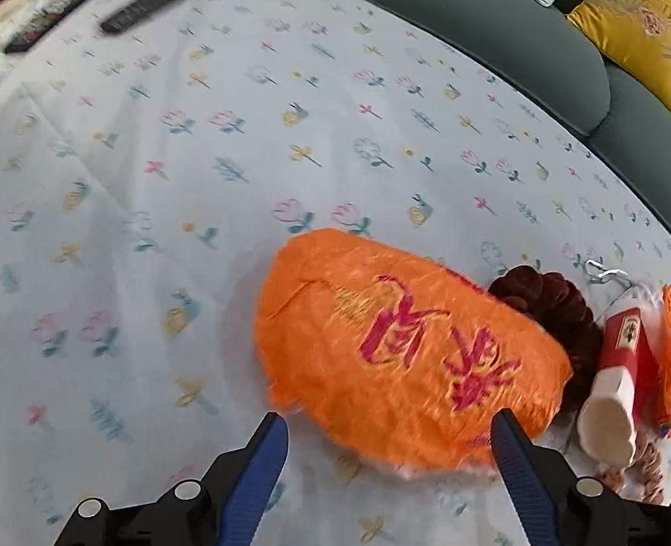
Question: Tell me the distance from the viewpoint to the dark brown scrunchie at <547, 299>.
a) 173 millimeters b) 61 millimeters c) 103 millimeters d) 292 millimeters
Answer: a)

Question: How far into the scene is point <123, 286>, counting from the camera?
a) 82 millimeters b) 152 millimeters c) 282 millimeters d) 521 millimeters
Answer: b)

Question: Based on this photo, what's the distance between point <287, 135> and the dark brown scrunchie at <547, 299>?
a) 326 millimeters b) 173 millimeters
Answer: b)

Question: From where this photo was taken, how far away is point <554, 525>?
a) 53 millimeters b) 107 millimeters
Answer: a)

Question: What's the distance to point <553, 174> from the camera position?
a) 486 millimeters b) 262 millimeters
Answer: b)

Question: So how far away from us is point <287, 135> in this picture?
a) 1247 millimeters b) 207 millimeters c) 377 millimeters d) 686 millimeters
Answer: b)

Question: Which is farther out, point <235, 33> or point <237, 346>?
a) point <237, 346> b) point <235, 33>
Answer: b)

